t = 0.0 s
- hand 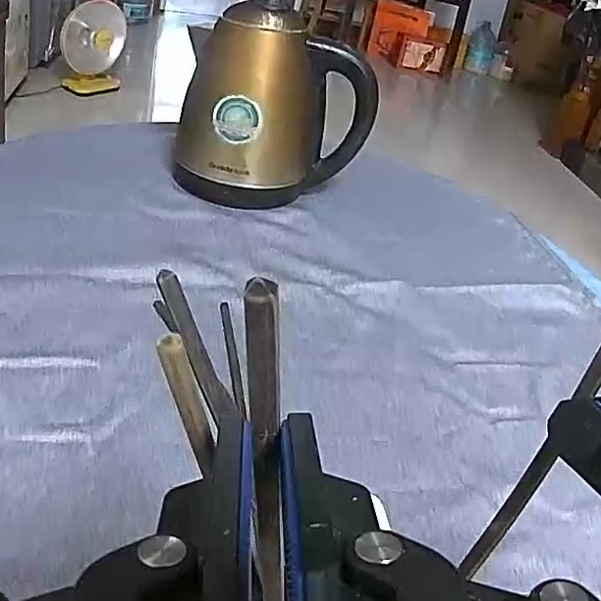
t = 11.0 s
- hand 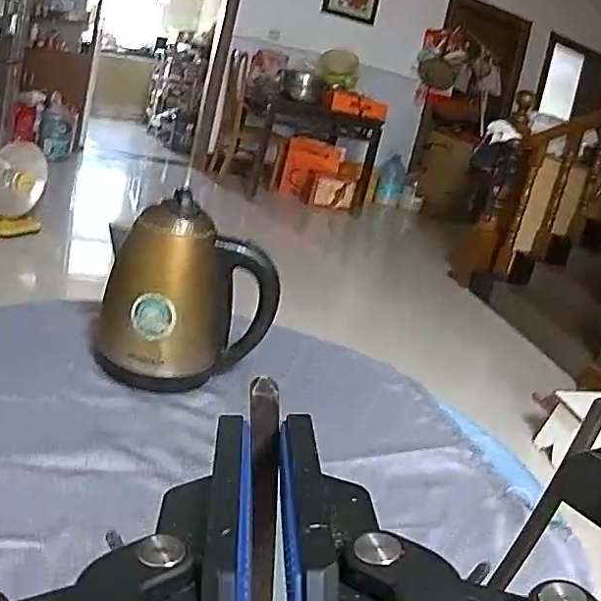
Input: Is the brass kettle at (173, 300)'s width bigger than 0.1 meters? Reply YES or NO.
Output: YES
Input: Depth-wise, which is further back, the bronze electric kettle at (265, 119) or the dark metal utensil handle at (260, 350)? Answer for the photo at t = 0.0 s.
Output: the bronze electric kettle
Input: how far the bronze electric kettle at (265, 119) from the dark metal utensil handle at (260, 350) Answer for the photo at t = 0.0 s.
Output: 0.523 meters
